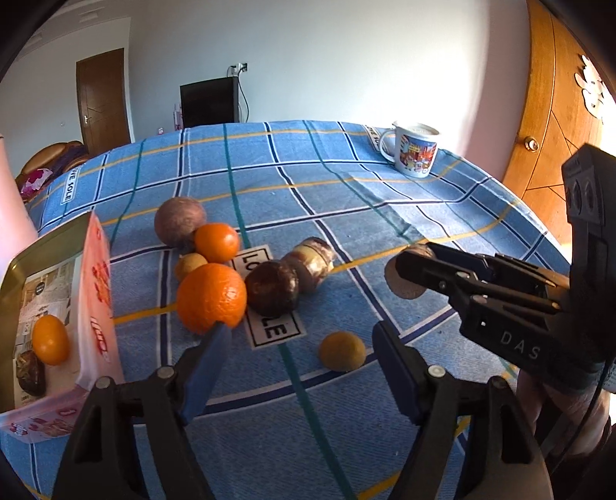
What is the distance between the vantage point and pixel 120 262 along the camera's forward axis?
18.3 cm

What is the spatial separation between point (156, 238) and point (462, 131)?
120.9cm

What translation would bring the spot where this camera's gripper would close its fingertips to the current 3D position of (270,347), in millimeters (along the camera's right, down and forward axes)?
(-19, 18, 10)

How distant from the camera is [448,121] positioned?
0.793 m

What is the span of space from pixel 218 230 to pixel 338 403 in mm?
152

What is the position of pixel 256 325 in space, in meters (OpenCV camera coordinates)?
(-0.030, 0.042, 0.152)

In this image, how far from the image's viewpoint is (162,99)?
1933 millimetres

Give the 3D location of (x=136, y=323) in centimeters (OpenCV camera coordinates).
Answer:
(-12.3, 4.5, 14.0)

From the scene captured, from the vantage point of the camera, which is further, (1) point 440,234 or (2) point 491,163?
(2) point 491,163

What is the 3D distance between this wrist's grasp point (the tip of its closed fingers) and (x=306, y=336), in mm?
23

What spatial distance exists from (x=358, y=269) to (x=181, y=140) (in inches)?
14.19

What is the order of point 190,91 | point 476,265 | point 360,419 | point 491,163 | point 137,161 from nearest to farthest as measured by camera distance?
1. point 360,419
2. point 476,265
3. point 137,161
4. point 491,163
5. point 190,91

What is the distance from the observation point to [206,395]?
0.076 m

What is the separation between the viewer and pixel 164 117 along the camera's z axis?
82.13 inches

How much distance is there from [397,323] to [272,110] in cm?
158.9

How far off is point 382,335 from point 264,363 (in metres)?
0.075

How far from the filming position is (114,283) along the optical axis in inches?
6.48

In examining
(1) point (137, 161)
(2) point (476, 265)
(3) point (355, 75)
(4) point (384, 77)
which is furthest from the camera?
(3) point (355, 75)

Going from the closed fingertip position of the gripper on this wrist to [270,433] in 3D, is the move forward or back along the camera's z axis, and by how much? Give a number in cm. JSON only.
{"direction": "back", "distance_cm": 3.0}

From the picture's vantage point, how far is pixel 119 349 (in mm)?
122

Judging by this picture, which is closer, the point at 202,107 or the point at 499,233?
the point at 499,233

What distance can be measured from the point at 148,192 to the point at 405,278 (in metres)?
0.340

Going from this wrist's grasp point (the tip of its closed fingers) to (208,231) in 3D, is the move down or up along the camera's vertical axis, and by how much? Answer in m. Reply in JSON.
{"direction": "up", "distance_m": 0.060}

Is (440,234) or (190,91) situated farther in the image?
(190,91)

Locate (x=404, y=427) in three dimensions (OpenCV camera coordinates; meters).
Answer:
(0.060, 0.096, 0.103)

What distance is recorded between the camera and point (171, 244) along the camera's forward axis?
0.611ft

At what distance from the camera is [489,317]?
0.069 meters
